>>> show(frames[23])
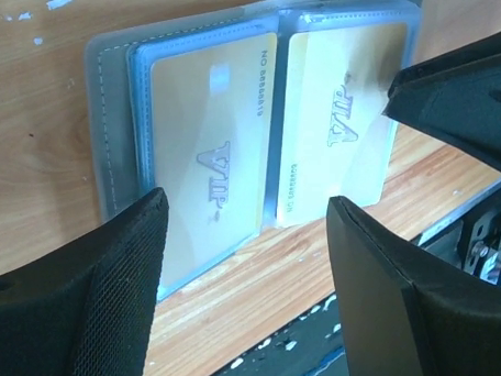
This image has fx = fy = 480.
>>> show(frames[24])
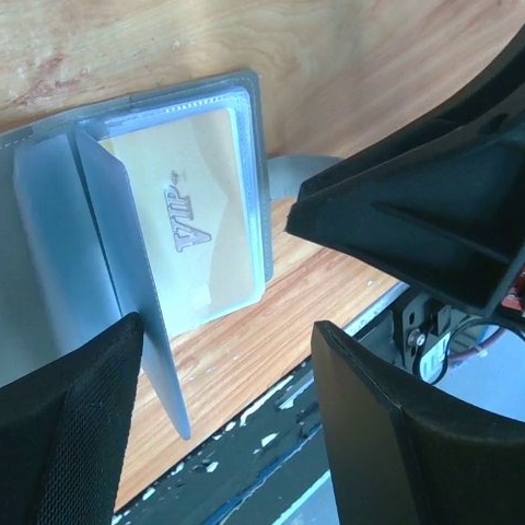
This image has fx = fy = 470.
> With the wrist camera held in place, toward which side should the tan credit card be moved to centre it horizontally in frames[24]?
right
